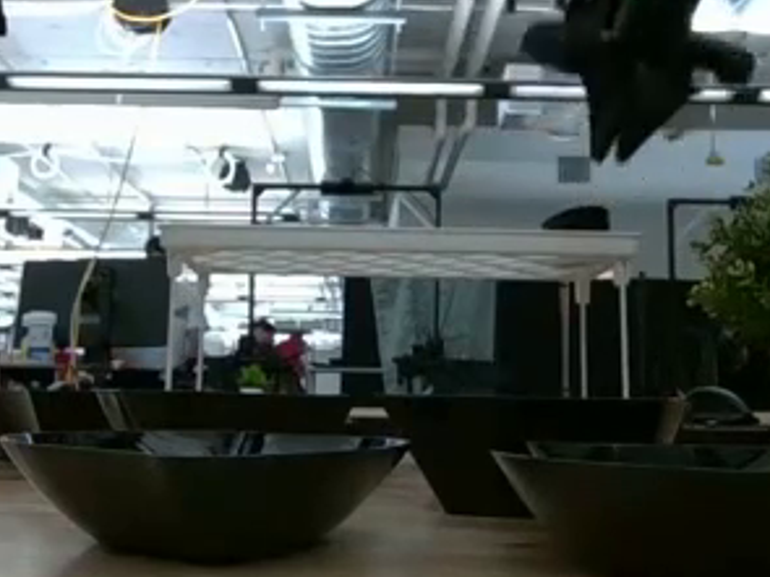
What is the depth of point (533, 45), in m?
0.61
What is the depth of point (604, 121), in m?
0.65
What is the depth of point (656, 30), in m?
0.60
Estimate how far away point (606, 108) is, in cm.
64.2
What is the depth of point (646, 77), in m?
0.66
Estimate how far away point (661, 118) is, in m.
0.65
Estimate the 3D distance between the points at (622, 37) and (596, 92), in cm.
4.6
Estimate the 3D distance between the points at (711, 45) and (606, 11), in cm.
8.9
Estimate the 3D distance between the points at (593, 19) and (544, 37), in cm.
7.1
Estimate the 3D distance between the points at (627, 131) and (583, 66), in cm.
11.2
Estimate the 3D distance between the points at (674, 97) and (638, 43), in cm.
5.6
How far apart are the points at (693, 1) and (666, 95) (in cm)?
7.1
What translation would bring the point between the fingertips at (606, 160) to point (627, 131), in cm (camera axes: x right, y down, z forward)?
1.5, -2.2, -0.7
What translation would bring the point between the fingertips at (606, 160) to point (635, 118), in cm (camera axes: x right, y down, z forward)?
1.9, -3.0, -1.3
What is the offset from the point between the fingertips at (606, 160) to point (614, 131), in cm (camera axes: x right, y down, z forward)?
-0.5, -1.5, -3.5
